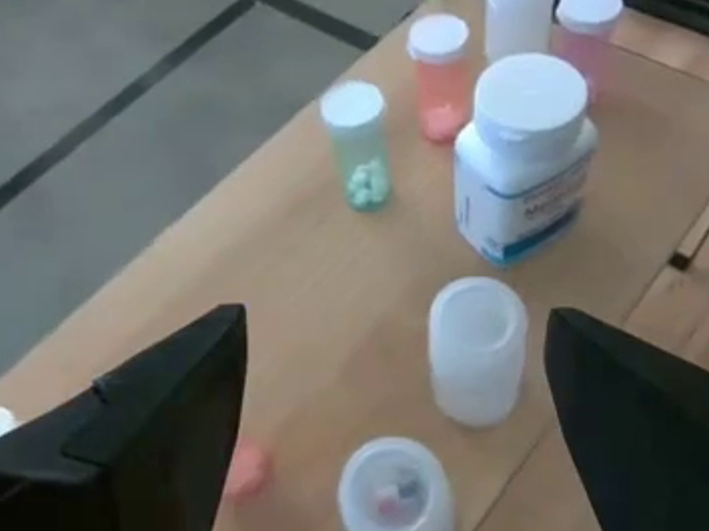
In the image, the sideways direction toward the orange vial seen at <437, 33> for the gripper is right.
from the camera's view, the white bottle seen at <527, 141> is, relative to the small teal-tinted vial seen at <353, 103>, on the right.
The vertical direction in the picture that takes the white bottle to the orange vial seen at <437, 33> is up.
